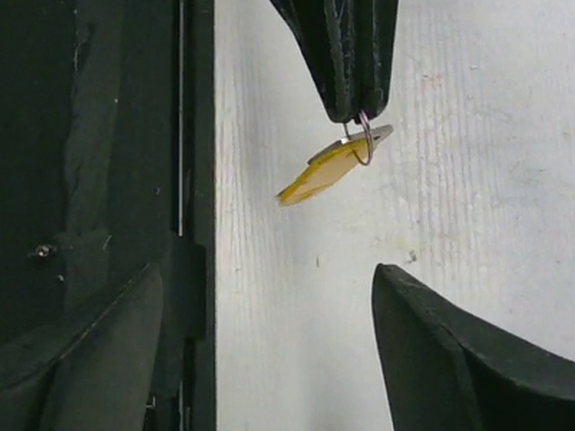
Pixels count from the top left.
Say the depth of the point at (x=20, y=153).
~33.6 centimetres
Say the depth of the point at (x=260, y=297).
~30.6 centimetres
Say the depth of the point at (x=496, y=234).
~29.8 centimetres
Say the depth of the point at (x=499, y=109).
~31.0 centimetres
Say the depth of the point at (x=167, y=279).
~31.4 centimetres
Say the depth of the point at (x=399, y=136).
~31.4 centimetres
